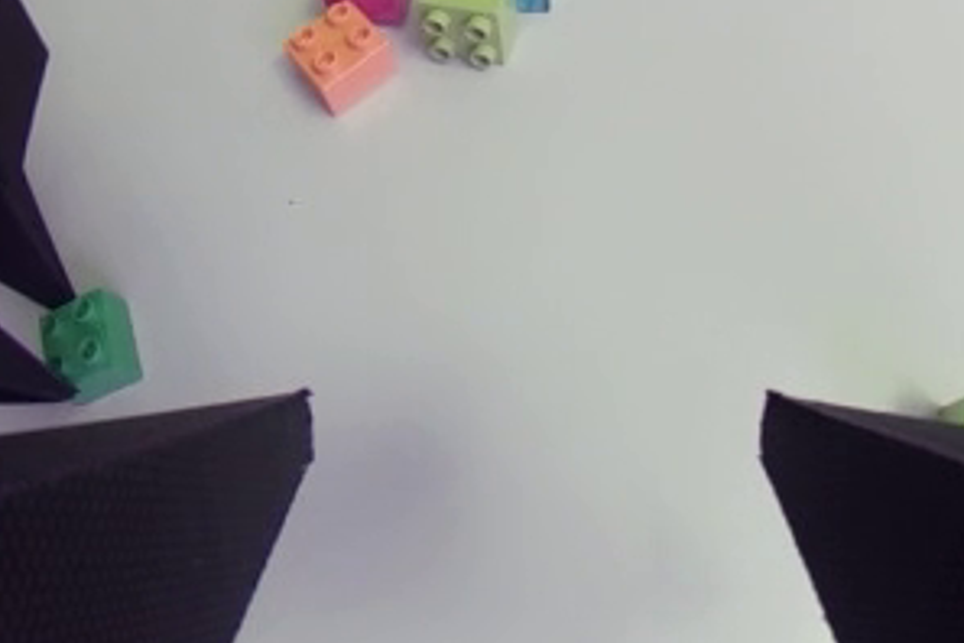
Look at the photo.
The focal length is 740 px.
**Question:** Which side of centre would the small green brick near (89, 329) appear on in a copy of this photo wrongly mirrored left-to-right once, right or left?
**Answer:** right

**Question:** From the camera's view, which of right or left makes the statement 'the orange square brick near (339, 50) lies to the ___ of the small green brick near (89, 329)' untrue?
**Answer:** left

